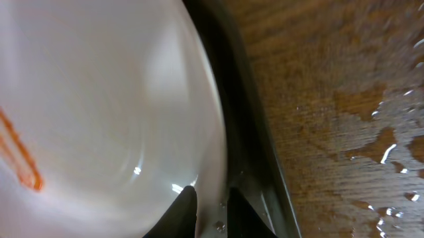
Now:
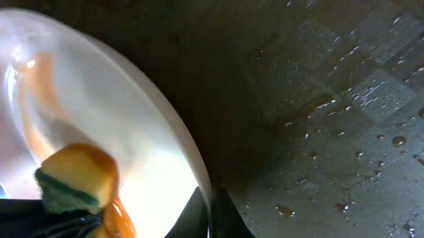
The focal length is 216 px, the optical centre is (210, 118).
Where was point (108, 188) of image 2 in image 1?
out of view
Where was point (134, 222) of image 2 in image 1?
out of view
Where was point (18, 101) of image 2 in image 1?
out of view
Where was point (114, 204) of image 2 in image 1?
out of view
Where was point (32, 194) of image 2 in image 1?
out of view
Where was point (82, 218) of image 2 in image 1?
out of view
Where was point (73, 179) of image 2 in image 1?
out of view
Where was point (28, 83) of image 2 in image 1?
out of view
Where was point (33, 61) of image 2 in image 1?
out of view
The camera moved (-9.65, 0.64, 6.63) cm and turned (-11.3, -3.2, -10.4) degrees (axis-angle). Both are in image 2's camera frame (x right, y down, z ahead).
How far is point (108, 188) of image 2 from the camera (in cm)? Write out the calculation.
Same point in image 1: out of view, so can't triangulate
Depth ~ 12.6 cm
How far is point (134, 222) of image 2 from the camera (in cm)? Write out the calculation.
Same point in image 1: out of view, so can't triangulate
Depth ~ 14.3 cm
